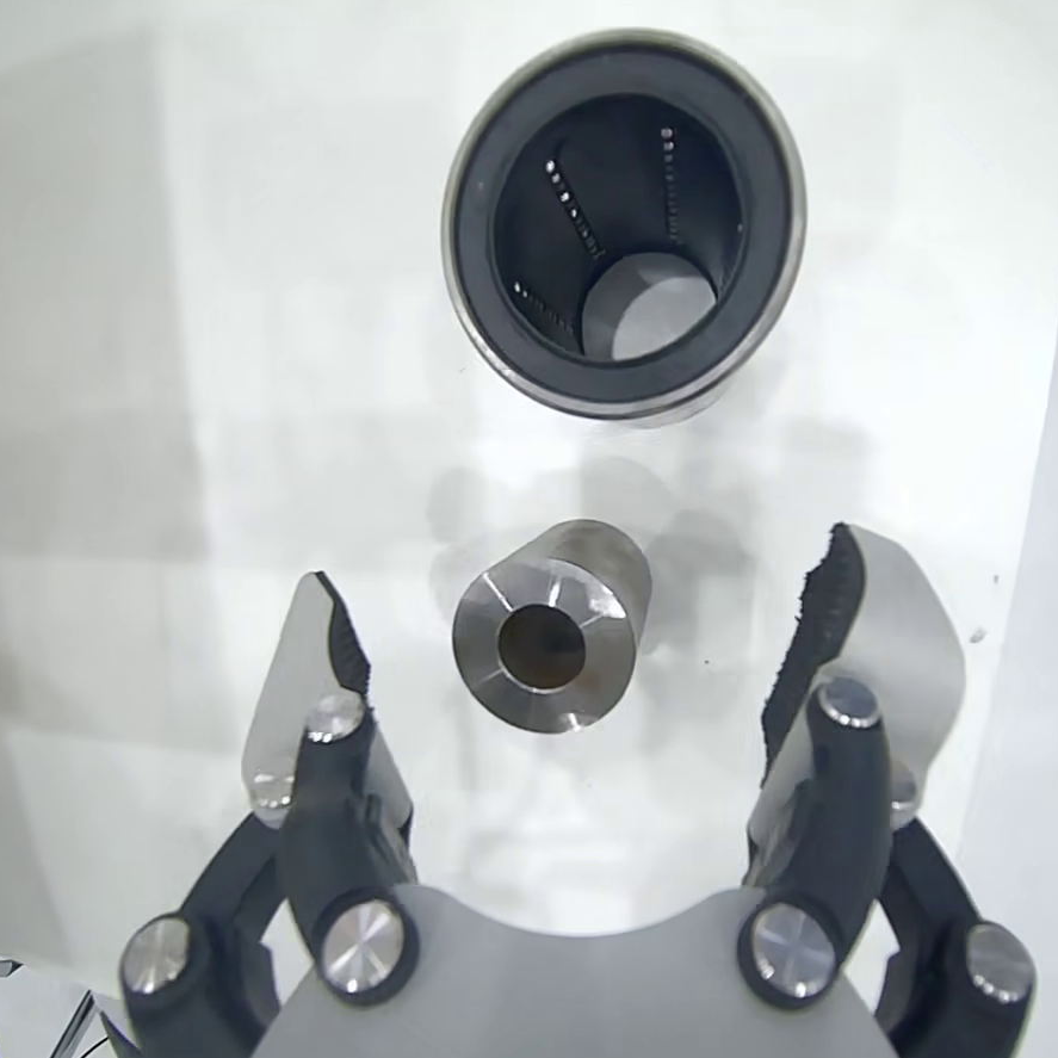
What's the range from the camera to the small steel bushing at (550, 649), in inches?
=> 4.4 in
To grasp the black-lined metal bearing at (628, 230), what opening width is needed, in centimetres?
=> 4.9 cm
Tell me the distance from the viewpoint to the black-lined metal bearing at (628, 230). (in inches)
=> 4.8 in
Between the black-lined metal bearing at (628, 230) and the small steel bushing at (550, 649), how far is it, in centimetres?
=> 9.2 cm
